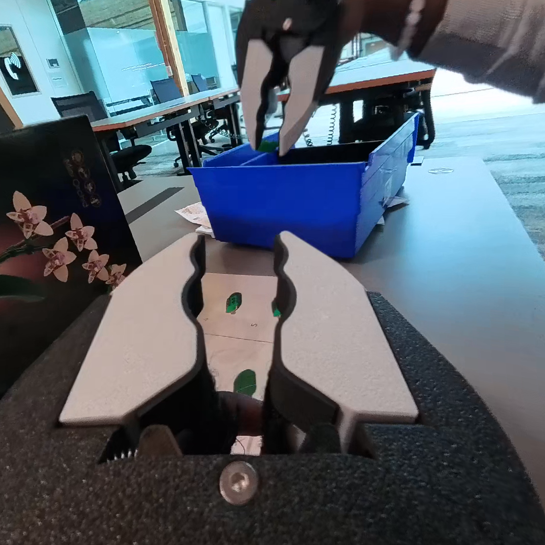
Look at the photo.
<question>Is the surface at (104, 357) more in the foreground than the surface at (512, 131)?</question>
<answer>Yes</answer>
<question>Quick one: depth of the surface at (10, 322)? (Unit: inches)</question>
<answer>8.7 in</answer>
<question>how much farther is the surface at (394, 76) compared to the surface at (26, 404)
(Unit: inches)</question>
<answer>56.2 in</answer>
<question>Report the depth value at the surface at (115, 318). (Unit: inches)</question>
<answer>3.2 in</answer>
